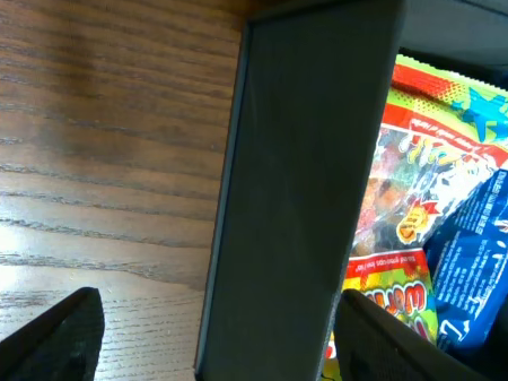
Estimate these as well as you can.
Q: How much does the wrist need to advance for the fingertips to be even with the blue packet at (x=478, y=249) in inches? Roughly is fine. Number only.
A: 4
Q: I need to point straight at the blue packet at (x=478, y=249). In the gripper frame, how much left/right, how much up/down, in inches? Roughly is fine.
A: right 6, down 2
